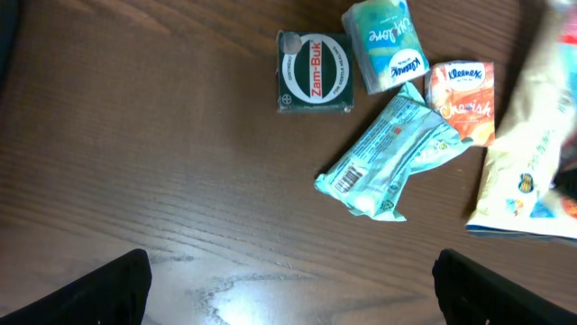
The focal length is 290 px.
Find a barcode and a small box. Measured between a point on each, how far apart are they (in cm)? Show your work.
Barcode: pixel (353, 175), depth ≈ 24.4 cm
Small box: pixel (315, 53), depth ≈ 23.8 cm
Offset in the image plane ≈ 10.4 cm
Depth offset = 24.4 - 23.8 = 0.6 cm
Distance = sqrt(offset in the image plane^2 + depth offset^2) = sqrt(10.4^2 + 0.6^2) = 10.4 cm
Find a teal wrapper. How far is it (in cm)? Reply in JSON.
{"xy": [409, 143], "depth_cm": 24.1}
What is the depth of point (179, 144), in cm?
24.9
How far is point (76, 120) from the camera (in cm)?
23.7
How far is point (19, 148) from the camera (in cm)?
23.2
